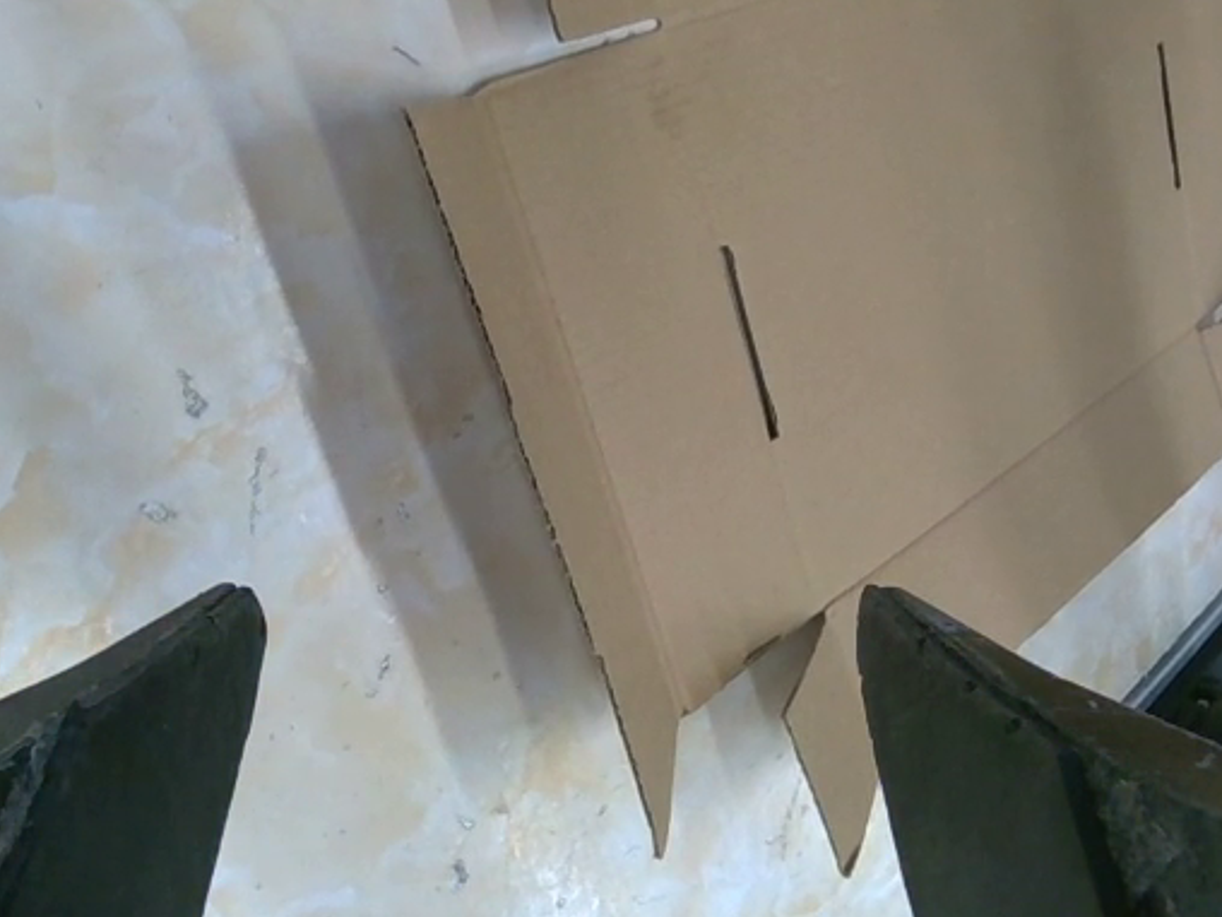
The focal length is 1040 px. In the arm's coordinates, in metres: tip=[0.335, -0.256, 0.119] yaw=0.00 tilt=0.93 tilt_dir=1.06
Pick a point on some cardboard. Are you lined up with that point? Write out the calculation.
Cardboard: pixel (859, 225)
Spot straight below the gripper: (304, 525)
Error right in the picture ~ 0.185 m
Error up in the picture ~ 0.082 m
Picture right, in the arm's axes = (cos(yaw), sin(yaw)) = (cos(0.00), sin(0.00)) = (1.000, 0.000)
Picture up, in the arm's axes = (-sin(yaw), cos(yaw)) = (0.000, 1.000)
Move = error right * picture right + error up * picture up = 0.185 * (1.000, 0.000) + 0.082 * (0.000, 1.000) = (0.185, 0.082) m
Goal = tip + move = (0.335, -0.256) + (0.185, 0.082) = (0.520, -0.174) m
Distance to move = sqrt(0.185**2 + 0.082**2) = 0.202 m
Lined up (within 0.02 m)? 0.202 >= 0.02, so no
